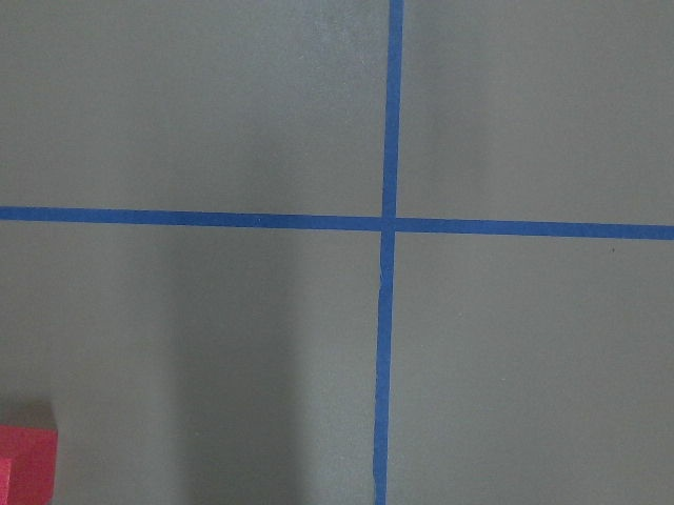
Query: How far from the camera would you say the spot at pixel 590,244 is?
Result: 35.3 centimetres
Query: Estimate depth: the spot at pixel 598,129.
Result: 35.2 centimetres
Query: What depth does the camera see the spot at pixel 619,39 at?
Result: 35.1 centimetres
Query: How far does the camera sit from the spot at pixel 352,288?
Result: 35.4 centimetres
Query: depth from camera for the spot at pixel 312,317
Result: 35.5 centimetres
